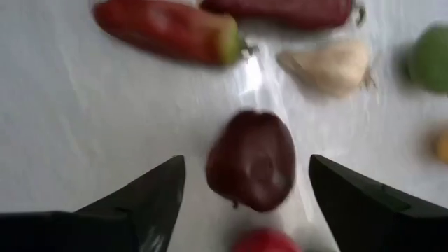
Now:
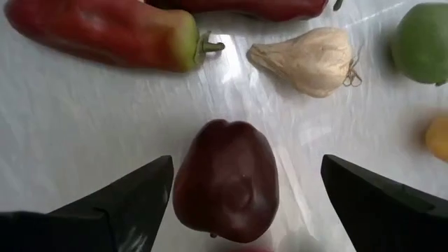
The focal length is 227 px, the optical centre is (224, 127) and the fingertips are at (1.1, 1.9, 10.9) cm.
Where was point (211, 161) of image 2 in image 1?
[240, 142]
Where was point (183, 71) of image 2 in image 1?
[222, 65]
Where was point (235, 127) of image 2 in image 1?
[263, 115]
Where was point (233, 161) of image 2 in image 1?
[259, 143]
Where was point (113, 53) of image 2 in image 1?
[171, 47]
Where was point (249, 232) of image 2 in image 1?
[266, 202]
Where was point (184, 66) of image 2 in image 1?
[224, 62]
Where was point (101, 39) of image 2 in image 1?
[163, 34]
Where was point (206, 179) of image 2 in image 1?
[235, 155]
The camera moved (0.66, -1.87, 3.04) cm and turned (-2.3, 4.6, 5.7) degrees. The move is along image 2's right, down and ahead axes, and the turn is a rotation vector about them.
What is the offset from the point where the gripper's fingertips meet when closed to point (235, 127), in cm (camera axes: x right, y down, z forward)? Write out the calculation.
In image 1: (263, 115)
Lens distortion: small
Without the rotation = (263, 115) rotated by (2.3, -4.6, -5.7) degrees = (243, 103)
Shift in y = 103 − 127 = -24 px
Pixels from centre = 103 − 127 = -24 px
Depth = (focal length × move down − pixels from centre × move ahead) / shift = (227 × (-1.87) − (-24) × 3.04) / (-24) = (-424.49 − (-72.96)) / (-24) = -351.53 / (-24) = 14.6 cm
Right of the camera = (x − centre x) × depth / focal length = (235 − 224) × 14.6 / 227 = 0.7 cm
Down from the camera = (y − centre y) × depth / focal length = (127 − 127) × 14.6 / 227 = 0.0 cm
From the fingertips = (right, down, depth) − fingertips = (0.7, 0.0, 14.6) − (1.1, 1.9, 10.9) = (-0.4, -1.9, 3.7) cm
Would closing now pinch that exact spot? no
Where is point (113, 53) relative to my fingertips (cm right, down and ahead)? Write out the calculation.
In image 1: (171, 47)
Lens distortion: small
Without the rotation = (171, 47) rotated by (2.3, -4.6, -5.7) degrees = (142, 41)
Shift in x = 142 − 113 = 29 px
Pixels from centre = 142 − 224 = -82 px
Depth = (focal length × move right − pixels from centre × move ahead) / shift = (227 × 0.66 − (-82) × 3.04) / 29 = (149.82 − (-249.28)) / 29 = 399.1 / 29 = 13.8 cm
Right of the camera = (x − centre x) × depth / focal length = (113 − 224) × 13.8 / 227 = -6.7 cm
Down from the camera = (y − centre y) × depth / focal length = (53 − 127) × 13.8 / 227 = -4.5 cm
From the fingertips = (right, down, depth) − fingertips = (-6.7, -4.5, 13.8) − (1.1, 1.9, 10.9) = (-7.8, -6.4, 2.9) cm
Would closing now pinch that exact spot? no
